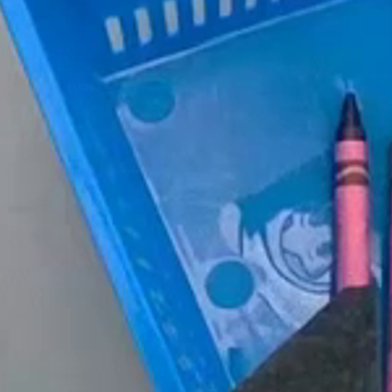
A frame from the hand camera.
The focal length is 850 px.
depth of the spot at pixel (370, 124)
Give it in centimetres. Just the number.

22.1

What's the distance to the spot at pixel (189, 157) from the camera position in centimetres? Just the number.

21.8

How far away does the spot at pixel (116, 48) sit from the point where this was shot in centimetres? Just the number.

21.3

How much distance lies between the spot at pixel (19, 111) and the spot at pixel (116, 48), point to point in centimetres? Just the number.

2.9

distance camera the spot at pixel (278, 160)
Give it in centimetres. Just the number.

21.8

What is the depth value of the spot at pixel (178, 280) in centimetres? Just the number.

20.6

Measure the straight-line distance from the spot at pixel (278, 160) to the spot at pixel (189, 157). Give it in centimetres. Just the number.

2.2

